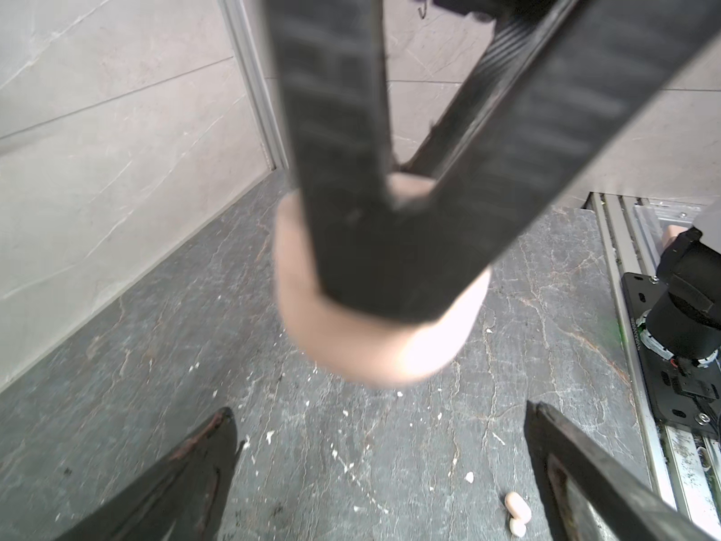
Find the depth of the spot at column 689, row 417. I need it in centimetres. 27.6 centimetres
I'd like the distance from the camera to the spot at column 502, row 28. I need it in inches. 3.2 inches
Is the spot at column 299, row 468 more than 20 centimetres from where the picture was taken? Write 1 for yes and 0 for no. 1
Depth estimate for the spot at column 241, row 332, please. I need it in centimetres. 43.2 centimetres
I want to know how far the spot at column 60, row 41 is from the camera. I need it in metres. 0.418 metres
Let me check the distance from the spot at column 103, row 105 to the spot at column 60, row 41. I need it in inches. 3.0 inches
